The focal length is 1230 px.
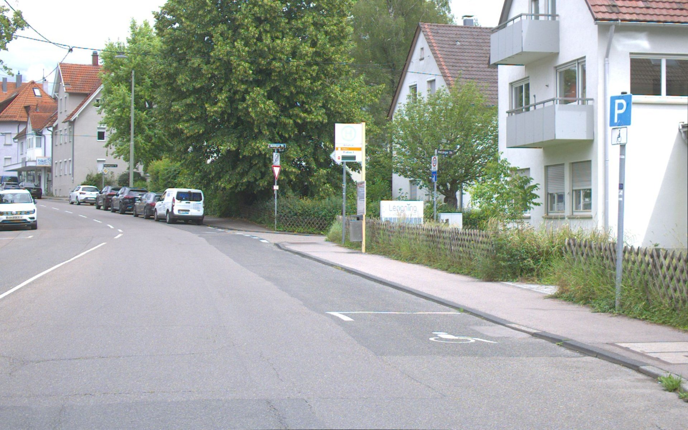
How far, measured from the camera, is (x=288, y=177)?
5942 centimetres

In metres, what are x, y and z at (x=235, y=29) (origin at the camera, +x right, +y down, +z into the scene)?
(-5.28, -8.94, 60.99)

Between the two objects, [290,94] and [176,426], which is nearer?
[176,426]

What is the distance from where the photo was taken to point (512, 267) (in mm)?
21876

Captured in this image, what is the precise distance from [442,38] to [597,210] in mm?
36009

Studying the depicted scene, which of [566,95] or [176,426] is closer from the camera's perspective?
[176,426]

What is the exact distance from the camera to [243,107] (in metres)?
62.0

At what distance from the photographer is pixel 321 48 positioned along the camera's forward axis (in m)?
60.8

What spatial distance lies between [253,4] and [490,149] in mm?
13832

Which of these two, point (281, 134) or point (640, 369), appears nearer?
point (640, 369)

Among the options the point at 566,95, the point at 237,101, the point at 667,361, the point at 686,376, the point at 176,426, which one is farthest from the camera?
the point at 237,101

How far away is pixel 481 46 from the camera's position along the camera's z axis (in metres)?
69.8

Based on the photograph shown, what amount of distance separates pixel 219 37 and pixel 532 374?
52687 millimetres

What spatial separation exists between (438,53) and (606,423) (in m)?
62.2

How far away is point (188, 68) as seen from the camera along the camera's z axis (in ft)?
205

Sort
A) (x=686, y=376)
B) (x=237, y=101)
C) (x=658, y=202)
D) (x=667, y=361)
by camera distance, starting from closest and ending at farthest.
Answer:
(x=686, y=376) → (x=667, y=361) → (x=658, y=202) → (x=237, y=101)

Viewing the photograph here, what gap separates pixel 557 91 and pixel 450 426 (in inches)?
1184

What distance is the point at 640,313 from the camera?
51.3ft

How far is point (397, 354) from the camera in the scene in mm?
12275

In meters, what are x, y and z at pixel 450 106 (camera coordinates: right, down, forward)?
(5.34, -5.04, 60.02)

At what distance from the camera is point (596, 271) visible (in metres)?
17.2

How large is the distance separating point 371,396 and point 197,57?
5510 centimetres

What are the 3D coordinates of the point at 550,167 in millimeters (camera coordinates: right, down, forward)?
(6491, -1342, 38130)
